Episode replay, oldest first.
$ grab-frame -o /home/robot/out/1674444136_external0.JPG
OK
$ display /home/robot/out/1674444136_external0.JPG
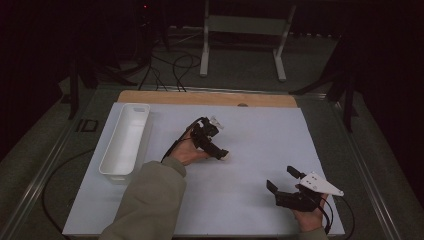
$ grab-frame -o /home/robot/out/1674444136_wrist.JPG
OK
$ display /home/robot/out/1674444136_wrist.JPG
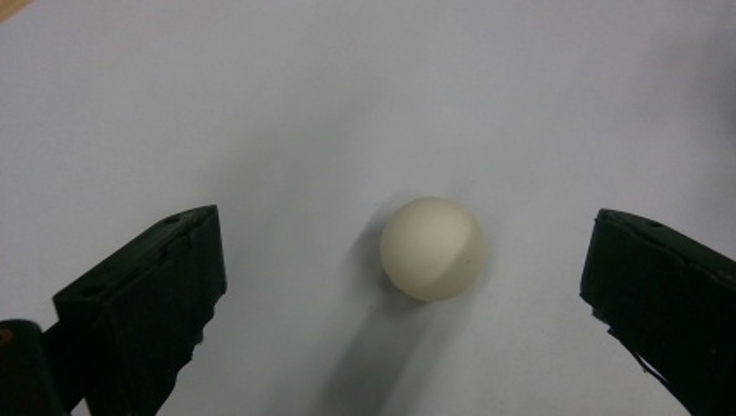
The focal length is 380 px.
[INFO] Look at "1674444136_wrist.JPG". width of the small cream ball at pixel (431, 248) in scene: 1.6 inches.
